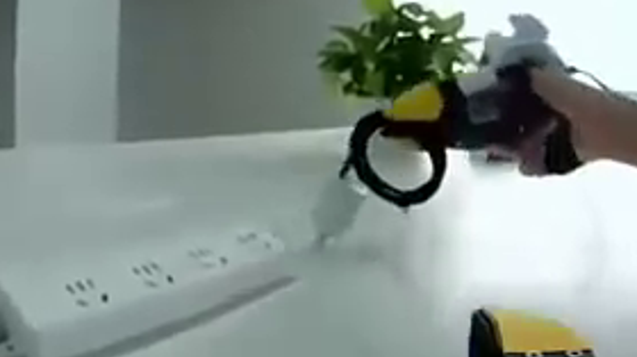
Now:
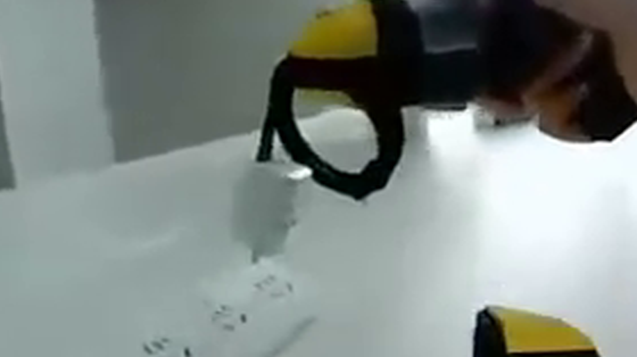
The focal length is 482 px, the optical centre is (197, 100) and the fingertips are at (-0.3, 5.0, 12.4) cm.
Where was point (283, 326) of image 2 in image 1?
[262, 275]
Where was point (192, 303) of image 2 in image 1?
[177, 242]
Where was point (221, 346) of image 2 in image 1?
[202, 279]
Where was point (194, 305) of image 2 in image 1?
[179, 244]
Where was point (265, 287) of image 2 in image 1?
[246, 242]
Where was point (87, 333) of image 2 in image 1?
[78, 250]
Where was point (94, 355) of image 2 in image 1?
[84, 267]
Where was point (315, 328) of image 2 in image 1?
[295, 284]
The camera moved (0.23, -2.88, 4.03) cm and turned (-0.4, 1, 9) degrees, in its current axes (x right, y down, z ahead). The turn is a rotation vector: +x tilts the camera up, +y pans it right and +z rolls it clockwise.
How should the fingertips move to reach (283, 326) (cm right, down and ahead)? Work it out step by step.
Match in image 1: (262, 275)
Lens distortion: too large to triangulate
Estimated depth ≈ 26.0 cm
Right of the camera ≈ 5.1 cm
Down from the camera ≈ 13.3 cm
From the fingertips = (right, down, depth) − fingertips = (5.1, 13.3, 26.0) − (-0.3, 5.0, 12.4) = (5.4, 8.3, 13.6) cm
Between the fingers? no
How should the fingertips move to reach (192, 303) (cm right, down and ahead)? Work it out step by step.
Match in image 1: (177, 242)
Lens distortion: too large to triangulate
Estimated depth ≈ 26.6 cm
Right of the camera ≈ -0.3 cm
Down from the camera ≈ 11.9 cm
From the fingertips = (right, down, depth) − fingertips = (-0.3, 11.9, 26.6) − (-0.3, 5.0, 12.4) = (0.0, 6.9, 14.2) cm
Between the fingers? no
